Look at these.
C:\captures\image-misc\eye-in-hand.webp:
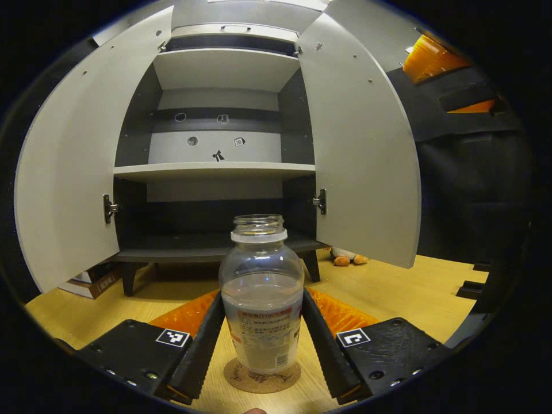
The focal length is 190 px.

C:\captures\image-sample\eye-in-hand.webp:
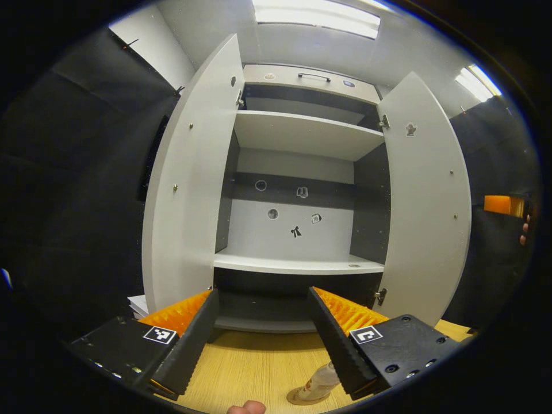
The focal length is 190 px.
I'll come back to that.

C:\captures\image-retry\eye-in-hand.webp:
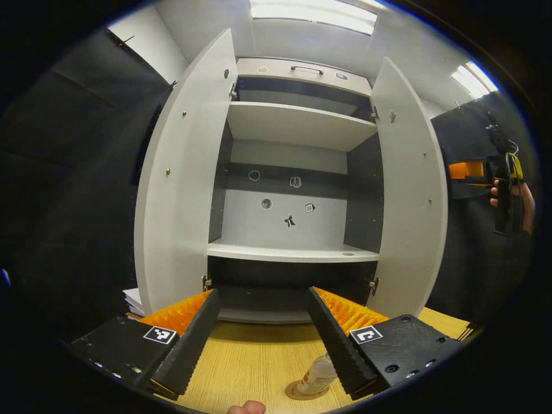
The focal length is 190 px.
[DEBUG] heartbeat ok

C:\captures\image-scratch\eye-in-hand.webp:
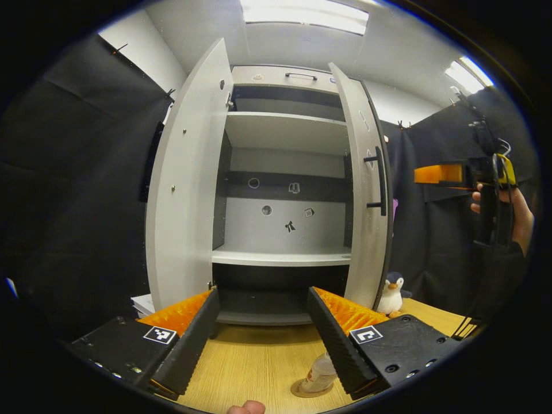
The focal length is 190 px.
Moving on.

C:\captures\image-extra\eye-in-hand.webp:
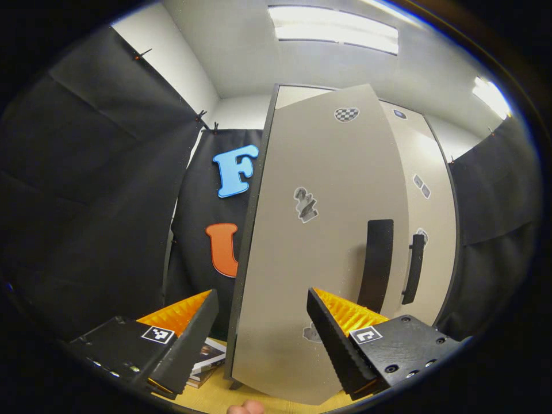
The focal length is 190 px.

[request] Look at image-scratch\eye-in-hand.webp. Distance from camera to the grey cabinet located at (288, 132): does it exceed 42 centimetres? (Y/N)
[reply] Y
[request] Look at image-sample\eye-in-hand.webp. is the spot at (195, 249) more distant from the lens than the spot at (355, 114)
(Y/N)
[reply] N
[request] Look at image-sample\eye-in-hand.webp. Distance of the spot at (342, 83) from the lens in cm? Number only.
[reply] 46.0
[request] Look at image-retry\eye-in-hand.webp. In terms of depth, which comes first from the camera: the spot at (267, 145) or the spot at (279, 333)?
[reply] spot at (279, 333)
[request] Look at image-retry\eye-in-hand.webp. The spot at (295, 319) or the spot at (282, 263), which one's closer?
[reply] spot at (295, 319)
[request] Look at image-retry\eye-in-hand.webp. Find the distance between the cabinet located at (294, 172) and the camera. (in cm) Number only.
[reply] 66.4
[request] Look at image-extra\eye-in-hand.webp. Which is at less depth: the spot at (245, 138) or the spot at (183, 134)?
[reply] spot at (183, 134)
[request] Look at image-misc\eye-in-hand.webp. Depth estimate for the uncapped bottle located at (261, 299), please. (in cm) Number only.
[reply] 9.7
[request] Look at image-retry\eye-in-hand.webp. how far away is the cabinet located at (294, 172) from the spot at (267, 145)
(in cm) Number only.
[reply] 15.5
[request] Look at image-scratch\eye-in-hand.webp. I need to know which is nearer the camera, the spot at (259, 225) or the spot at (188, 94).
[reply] spot at (188, 94)
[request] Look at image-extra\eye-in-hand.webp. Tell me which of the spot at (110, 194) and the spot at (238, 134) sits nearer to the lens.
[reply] spot at (110, 194)
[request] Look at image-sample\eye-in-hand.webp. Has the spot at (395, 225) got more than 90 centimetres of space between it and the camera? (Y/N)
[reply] N
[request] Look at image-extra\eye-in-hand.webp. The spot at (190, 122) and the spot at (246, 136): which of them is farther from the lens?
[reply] spot at (246, 136)
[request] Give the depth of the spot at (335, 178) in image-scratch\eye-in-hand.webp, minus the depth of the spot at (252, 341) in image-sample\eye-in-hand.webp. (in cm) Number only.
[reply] 28.5
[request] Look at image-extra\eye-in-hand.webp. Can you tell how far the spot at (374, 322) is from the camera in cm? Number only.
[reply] 7.7
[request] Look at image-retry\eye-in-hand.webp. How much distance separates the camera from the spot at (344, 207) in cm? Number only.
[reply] 68.9
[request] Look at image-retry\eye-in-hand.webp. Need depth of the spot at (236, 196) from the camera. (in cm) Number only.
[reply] 64.2
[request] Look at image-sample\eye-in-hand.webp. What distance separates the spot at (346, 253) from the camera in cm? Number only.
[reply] 67.2
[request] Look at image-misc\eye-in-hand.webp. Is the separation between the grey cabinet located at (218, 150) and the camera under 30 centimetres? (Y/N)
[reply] N
